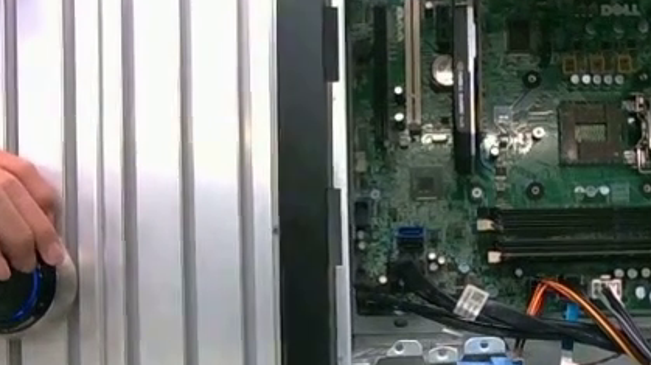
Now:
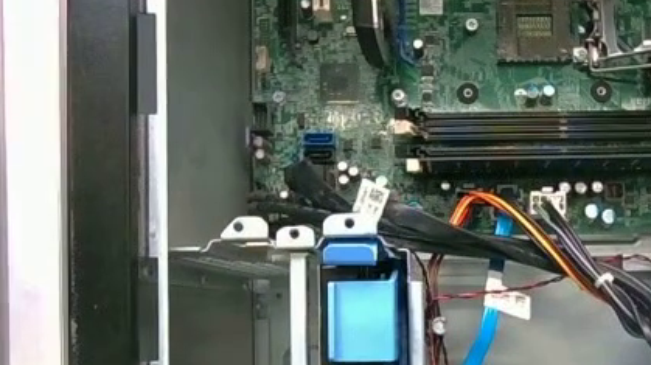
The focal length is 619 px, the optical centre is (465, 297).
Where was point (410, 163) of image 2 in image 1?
[492, 256]
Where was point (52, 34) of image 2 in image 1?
[176, 137]
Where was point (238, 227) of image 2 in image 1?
[399, 348]
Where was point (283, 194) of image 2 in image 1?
[382, 280]
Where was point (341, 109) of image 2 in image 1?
[428, 204]
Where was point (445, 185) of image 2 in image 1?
[518, 271]
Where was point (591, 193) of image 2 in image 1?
[640, 277]
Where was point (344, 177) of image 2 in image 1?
[433, 265]
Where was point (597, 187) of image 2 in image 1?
[645, 272]
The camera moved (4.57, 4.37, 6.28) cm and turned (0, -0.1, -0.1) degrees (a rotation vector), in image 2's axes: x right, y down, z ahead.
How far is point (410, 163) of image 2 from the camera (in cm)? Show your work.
Same point in image 1: (492, 256)
Lens distortion: small
Corrected for the turn = (492, 256) rotated by (0, 0.1, 0.1) degrees = (493, 256)
Disparity in y = 256 - 163 = 93 px
Pixels from centre = 256 - 297 = -41 px
Depth = (focal length · move down - pixels from centre · move ahead) / disparity = (619 · 4.37 - (-41) · 6.28) / 93 = (2705.03 - (-257.48)) / 93 = 2962.51 / 93 = 31.9 cm
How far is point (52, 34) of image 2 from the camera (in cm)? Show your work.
Same point in image 1: (176, 137)
Lens distortion: too large to triangulate
Estimated depth ≈ 35.8 cm
